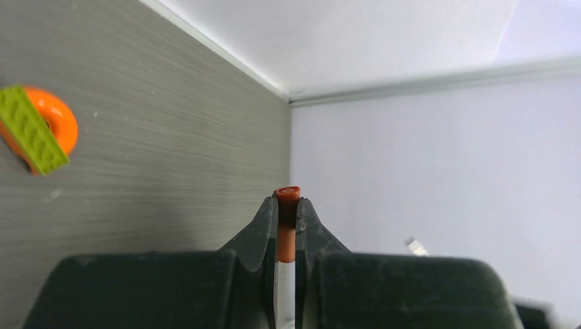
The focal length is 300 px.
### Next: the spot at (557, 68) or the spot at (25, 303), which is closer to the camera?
the spot at (25, 303)

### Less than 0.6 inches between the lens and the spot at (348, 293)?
no

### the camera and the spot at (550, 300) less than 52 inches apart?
yes

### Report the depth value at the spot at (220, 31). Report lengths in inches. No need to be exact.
25 inches

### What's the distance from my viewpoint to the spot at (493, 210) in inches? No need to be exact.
30 inches

